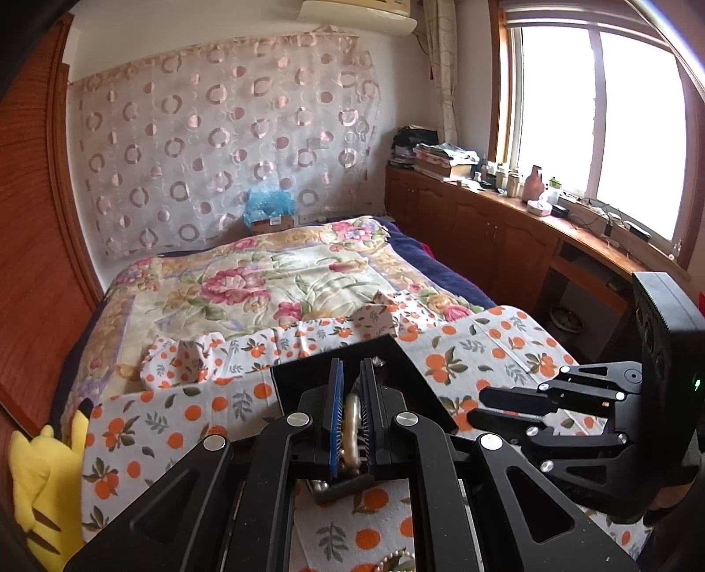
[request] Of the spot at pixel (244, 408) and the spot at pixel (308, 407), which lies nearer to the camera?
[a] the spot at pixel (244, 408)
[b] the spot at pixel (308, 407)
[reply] b
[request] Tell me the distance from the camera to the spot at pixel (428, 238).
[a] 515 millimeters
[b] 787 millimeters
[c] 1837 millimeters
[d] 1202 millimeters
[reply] c
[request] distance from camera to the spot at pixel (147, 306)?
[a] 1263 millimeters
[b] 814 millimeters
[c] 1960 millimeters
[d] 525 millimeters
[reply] b
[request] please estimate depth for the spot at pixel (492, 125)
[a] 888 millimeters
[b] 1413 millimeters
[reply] b
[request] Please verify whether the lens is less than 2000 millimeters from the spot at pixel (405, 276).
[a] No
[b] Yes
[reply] b
